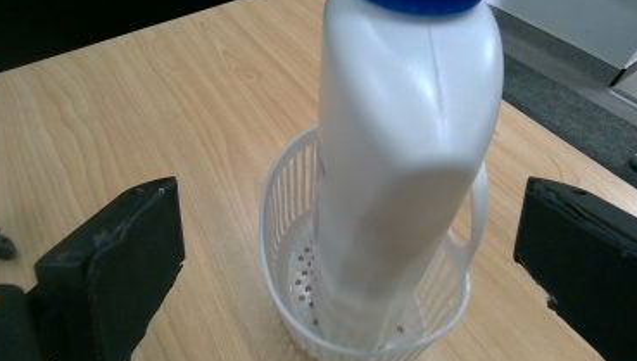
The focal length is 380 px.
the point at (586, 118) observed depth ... 49.3 in
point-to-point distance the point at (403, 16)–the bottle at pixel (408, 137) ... 1.3 in
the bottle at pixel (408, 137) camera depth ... 3.5 in
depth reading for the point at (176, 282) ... 10.5 in
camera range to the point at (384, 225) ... 4.6 in
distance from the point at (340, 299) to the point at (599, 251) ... 4.8 in
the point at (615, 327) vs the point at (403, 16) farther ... the point at (403, 16)
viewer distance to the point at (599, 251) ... 2.7 in
